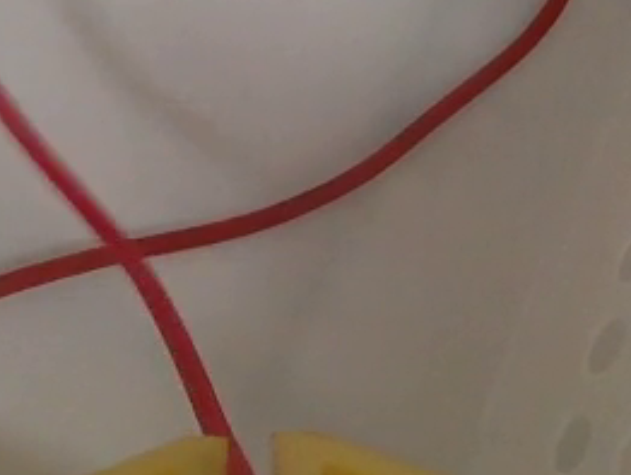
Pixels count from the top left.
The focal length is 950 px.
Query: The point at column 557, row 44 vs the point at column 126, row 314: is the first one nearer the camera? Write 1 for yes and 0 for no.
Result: 0
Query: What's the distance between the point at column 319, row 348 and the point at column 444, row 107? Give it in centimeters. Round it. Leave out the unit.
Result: 5
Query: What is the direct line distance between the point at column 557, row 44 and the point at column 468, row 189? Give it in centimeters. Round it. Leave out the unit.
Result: 3
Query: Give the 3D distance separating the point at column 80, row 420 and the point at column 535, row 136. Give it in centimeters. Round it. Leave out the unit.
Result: 9
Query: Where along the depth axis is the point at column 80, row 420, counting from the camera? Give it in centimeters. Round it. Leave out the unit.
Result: 14
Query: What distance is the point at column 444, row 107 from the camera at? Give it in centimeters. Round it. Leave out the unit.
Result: 16
